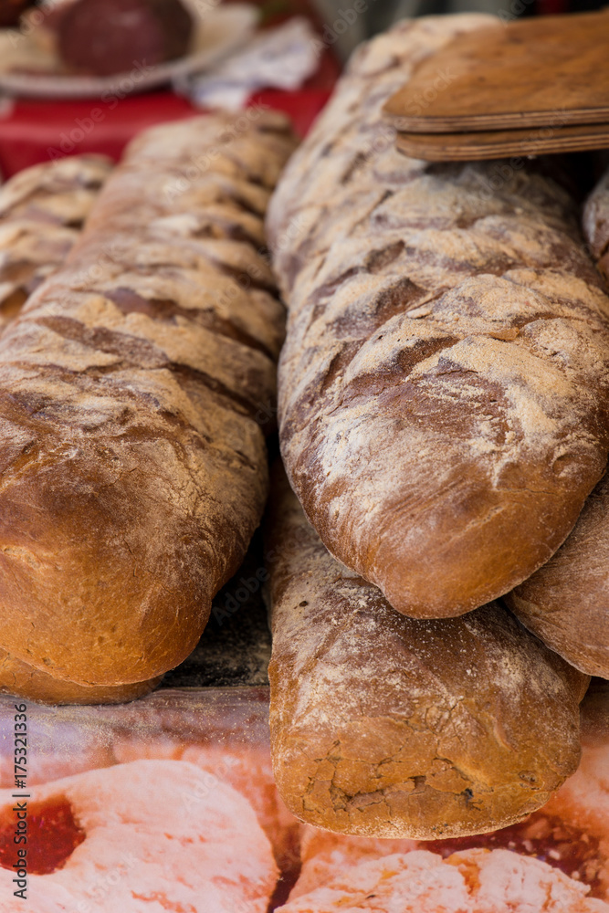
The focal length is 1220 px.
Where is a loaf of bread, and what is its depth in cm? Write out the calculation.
Location: (404, 704)
Edge pixels: (270, 600), (547, 797)
Span in the image = sqrt((547 - 270)**2 + (797 - 600)**2) = 340 px
Real span ~ 18.0 cm
Depth = focal length * real span / span in the image = 1220 * 18.0 / 340 = 64.6 cm
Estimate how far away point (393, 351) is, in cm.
66.7
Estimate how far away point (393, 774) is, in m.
0.640
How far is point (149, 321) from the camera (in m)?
0.760
